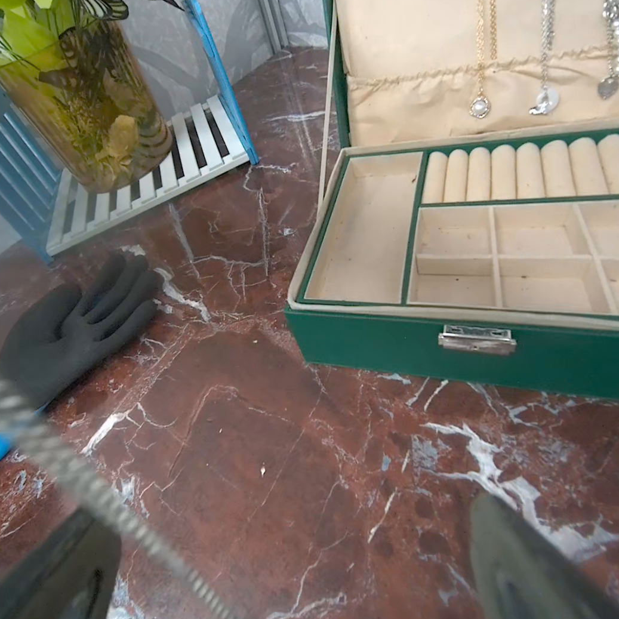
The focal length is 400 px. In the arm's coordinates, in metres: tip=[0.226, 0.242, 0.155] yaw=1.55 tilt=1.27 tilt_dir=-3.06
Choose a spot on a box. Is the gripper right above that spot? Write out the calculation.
Box: pixel (491, 266)
Going straight down, the gripper lands at: (389, 615)
Offset right in the picture ~ 0.094 m
Offset up in the picture ~ 0.149 m
Picture right, in the arm's axes = (cos(yaw), sin(yaw)) = (cos(1.55), sin(1.55)) = (0.021, 1.000)
Picture up, in the arm's axes = (-sin(yaw), cos(yaw)) = (-1.000, 0.021)
Move = offset right * picture right + offset up * picture up = 0.094 * (0.021, 1.000) + 0.149 * (-1.000, 0.021) = (-0.147, 0.097) m
Target = tip + move = (0.226, 0.242) + (-0.147, 0.097) = (0.079, 0.339) m
Distance to move = sqrt((-0.147)**2 + 0.097**2) = 0.176 m
Lined up (within 0.02 m)? 0.176 >= 0.02, so no
